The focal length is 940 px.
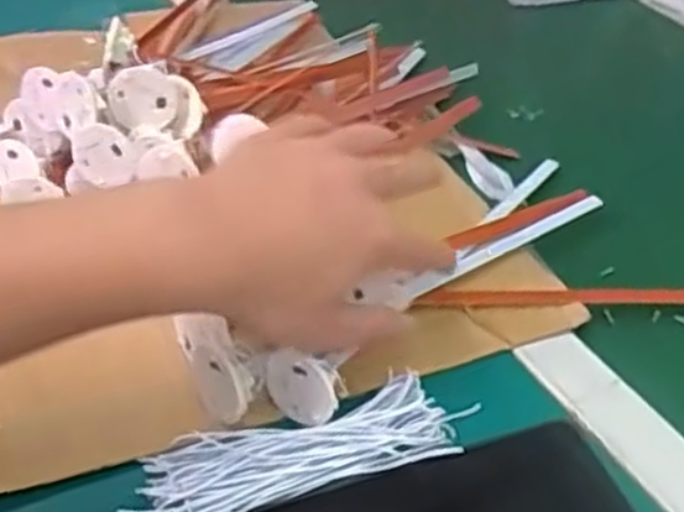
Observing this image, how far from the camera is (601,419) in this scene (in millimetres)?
465

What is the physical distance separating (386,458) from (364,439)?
0.045 ft

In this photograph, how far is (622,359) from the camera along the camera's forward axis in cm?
51.1

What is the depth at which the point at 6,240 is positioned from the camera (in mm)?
345

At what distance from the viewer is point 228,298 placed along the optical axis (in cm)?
38.0

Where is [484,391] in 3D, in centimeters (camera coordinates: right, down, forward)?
(7.2, 6.8, 47.7)

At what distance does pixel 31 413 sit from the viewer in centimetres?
45.3

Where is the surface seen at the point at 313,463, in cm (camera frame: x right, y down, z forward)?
(-1.2, 9.2, 43.3)

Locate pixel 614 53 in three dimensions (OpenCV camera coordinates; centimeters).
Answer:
(26.2, -19.4, 87.4)

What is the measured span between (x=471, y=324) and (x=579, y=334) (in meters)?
0.061

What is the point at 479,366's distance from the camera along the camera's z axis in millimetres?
491

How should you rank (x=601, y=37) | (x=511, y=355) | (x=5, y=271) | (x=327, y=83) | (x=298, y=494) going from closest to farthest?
(x=5, y=271)
(x=298, y=494)
(x=511, y=355)
(x=327, y=83)
(x=601, y=37)

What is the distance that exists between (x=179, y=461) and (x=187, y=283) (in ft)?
0.332

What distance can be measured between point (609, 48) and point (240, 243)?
0.619m

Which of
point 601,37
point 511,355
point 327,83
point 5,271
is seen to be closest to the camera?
point 5,271

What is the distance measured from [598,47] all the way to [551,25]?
0.170ft

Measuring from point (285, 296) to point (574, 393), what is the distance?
6.94 inches

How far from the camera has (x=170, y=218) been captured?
0.363 metres

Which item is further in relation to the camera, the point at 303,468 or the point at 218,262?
the point at 303,468

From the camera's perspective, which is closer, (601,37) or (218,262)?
(218,262)

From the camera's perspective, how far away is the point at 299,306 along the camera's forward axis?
1.301 feet

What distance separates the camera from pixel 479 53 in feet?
2.990

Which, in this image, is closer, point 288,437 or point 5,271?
point 5,271
